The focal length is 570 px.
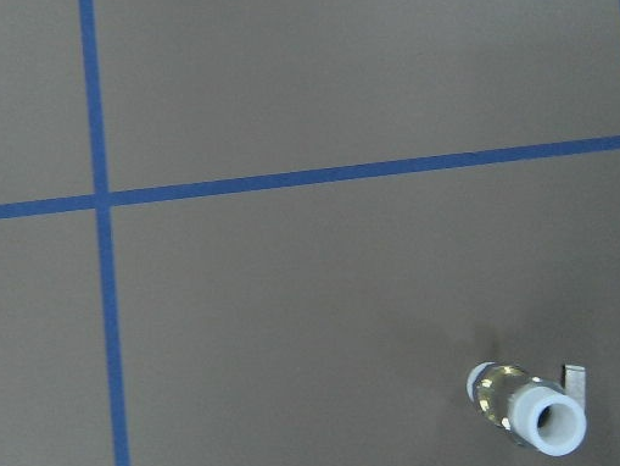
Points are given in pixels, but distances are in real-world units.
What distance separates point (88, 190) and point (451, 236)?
262mm

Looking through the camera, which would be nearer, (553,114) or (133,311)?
(133,311)

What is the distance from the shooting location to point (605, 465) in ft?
1.358

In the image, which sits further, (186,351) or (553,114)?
(553,114)

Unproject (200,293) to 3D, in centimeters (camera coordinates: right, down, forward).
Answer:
(-7.7, 4.3, 39.8)

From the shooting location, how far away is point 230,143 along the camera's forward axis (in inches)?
15.93

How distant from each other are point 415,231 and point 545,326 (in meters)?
0.117

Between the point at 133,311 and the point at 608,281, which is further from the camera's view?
the point at 608,281

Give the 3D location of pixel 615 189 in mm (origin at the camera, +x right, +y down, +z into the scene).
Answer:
(227, -32, 423)

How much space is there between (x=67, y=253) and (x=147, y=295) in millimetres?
64

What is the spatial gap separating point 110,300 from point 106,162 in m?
0.097

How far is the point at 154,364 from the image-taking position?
39.4 centimetres

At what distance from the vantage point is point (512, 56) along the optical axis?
422 millimetres

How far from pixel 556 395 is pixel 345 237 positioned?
167mm

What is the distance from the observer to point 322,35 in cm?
41.3

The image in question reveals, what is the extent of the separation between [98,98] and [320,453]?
297 mm

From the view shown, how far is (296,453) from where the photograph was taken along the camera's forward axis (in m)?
0.398

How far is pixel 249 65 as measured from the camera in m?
0.408

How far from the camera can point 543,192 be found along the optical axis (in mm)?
419

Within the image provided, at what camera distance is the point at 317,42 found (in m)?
0.412

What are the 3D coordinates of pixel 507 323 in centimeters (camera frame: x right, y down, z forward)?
(14.3, 6.6, 41.3)
